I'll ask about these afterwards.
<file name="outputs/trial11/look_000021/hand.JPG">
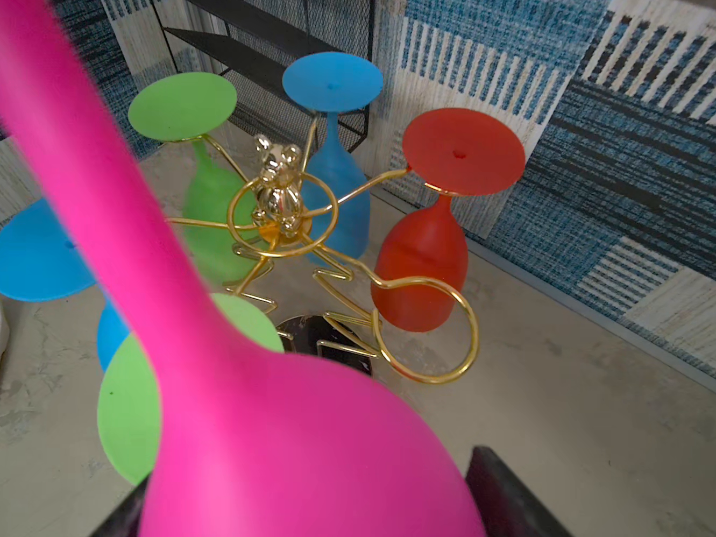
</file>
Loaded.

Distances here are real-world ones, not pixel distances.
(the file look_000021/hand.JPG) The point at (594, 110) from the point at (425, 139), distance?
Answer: 0.294 m
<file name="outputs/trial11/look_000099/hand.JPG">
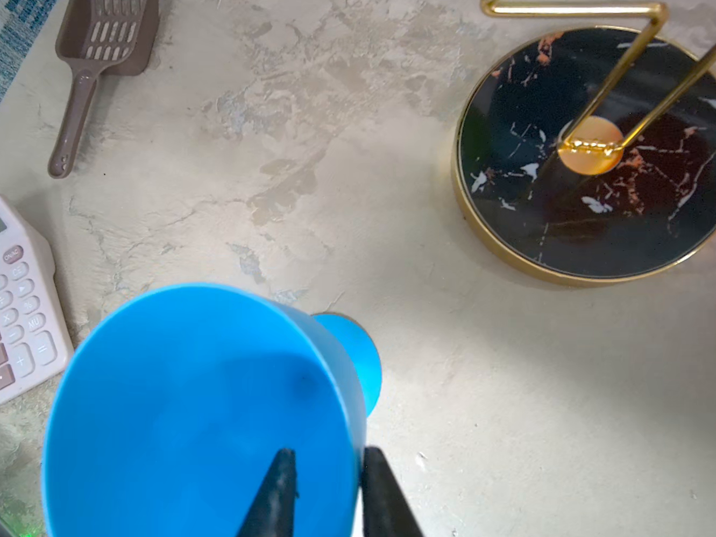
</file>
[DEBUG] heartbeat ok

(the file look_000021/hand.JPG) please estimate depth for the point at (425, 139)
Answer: 0.239 m
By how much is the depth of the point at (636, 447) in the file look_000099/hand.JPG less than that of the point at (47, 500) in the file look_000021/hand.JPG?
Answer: 0.146 m
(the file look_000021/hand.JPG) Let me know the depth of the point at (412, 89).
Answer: 0.533 m
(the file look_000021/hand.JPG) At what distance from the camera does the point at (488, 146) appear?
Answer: 0.238 m
